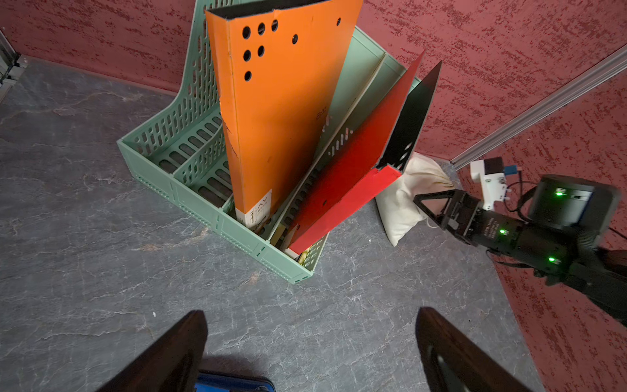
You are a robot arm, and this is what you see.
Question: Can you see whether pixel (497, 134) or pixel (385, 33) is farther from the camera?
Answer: pixel (497, 134)

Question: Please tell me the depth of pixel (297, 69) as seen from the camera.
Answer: 23.5 centimetres

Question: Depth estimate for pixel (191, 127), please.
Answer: 43.6 centimetres

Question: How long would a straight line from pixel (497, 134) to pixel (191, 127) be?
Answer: 90.2 centimetres

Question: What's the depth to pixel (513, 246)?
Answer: 32.7 centimetres

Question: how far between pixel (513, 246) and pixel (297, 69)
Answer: 38.4 centimetres

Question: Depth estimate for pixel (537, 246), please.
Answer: 30.8 centimetres

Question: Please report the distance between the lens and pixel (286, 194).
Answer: 43.7 centimetres

